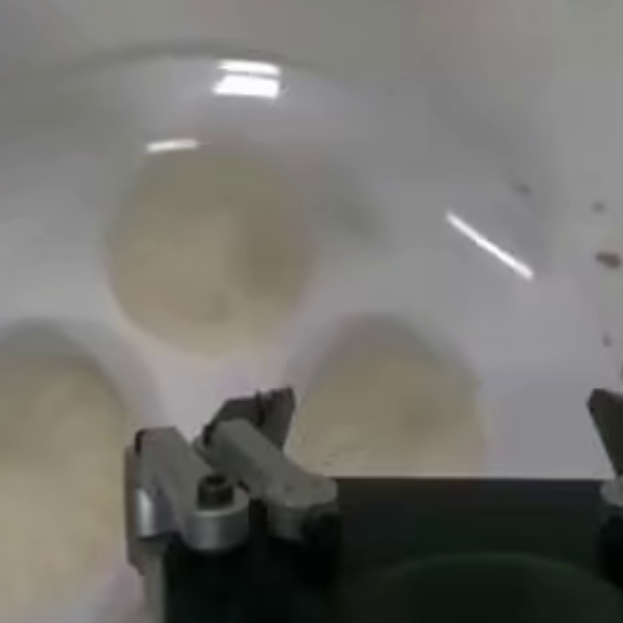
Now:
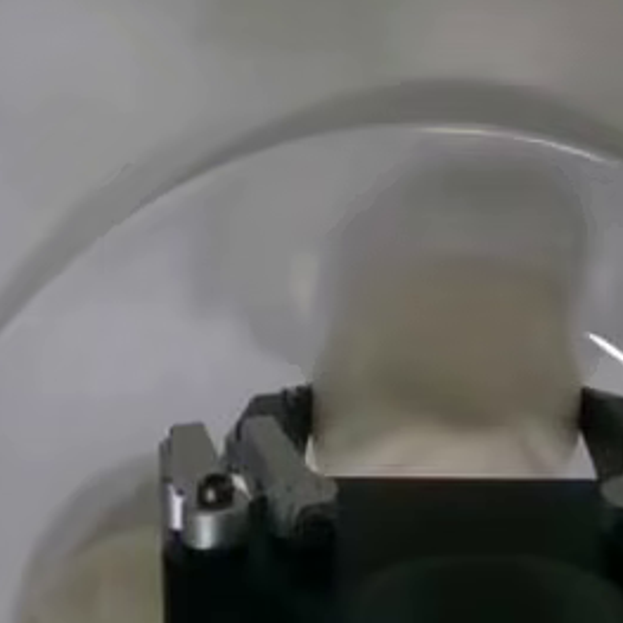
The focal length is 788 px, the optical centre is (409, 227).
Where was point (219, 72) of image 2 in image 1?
[27, 48]
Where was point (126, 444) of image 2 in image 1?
out of view
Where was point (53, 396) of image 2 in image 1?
out of view
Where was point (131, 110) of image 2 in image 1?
out of view
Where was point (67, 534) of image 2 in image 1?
out of view
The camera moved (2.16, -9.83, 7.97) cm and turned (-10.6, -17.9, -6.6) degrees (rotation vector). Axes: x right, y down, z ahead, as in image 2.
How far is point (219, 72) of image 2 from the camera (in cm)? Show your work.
Match in image 1: (27, 48)
Lens distortion: small
Corrected for the turn = (27, 48) rotated by (10.6, 17.9, 6.6) degrees = (315, -119)
Parallax in y = -119 − 72 = -191 px
Pixels from centre = -119 − 227 = -346 px
Depth = (focal length × move down − pixels from centre × move ahead) / parallax = (788 × (-9.83) − (-346) × 7.97) / (-191) = (-7746.04 − (-2757.62)) / (-191) = -4988.42 / (-191) = 26.1 cm
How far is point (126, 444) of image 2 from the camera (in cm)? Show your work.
Match in image 1: out of view, so can't triangulate
Estimated depth ≈ 23.4 cm
